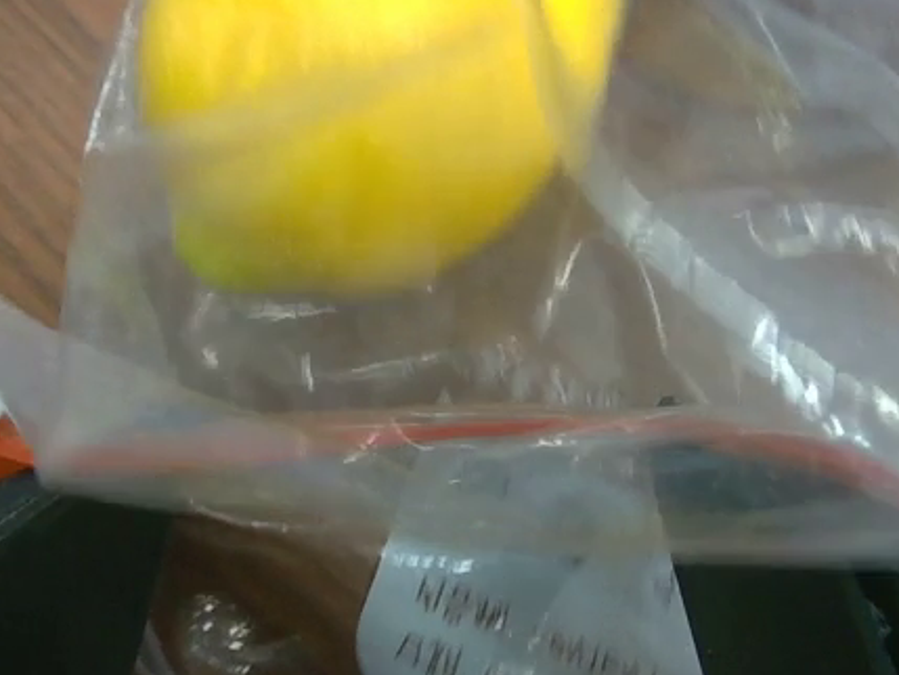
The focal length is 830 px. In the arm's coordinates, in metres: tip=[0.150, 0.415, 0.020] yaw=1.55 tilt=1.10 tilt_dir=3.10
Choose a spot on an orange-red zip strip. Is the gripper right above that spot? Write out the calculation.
Orange-red zip strip: pixel (361, 432)
Spot straight below the gripper: (410, 424)
Error right in the picture ≈ -0.009 m
Error up in the picture ≈ -0.001 m
Picture right, in the arm's axes = (cos(yaw), sin(yaw)) = (cos(1.55), sin(1.55)) = (0.021, 1.000)
Picture up, in the arm's axes = (-sin(yaw), cos(yaw)) = (-1.000, 0.021)
Move = error right * picture right + error up * picture up = -0.009 * (0.021, 1.000) + (-0.001) * (-1.000, 0.021) = (0.001, -0.009) m
New position = tip + move = (0.150, 0.415) + (0.001, -0.009) = (0.151, 0.406) m
Distance to move = sqrt(0.001^2 + (-0.009)^2) = 0.009 m
Lined up (within 0.02 m)? 0.009 < 0.02, so yes
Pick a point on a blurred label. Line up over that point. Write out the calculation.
Blurred label: pixel (508, 625)
Spot straight below the gripper: (410, 424)
Error right in the picture ≈ 0.018 m
Error up in the picture ≈ -0.036 m
Picture right, in the arm's axes = (cos(yaw), sin(yaw)) = (cos(1.55), sin(1.55)) = (0.021, 1.000)
Picture up, in the arm's axes = (-sin(yaw), cos(yaw)) = (-1.000, 0.021)
Move = error right * picture right + error up * picture up = 0.018 * (0.021, 1.000) + (-0.036) * (-1.000, 0.021) = (0.036, 0.017) m
New position = tip + move = (0.150, 0.415) + (0.036, 0.017) = (0.186, 0.432) m
Distance to move = sqrt(0.036^2 + 0.017^2) = 0.040 m
Lined up before the move (within 0.02 m)? 0.040 >= 0.02, so no
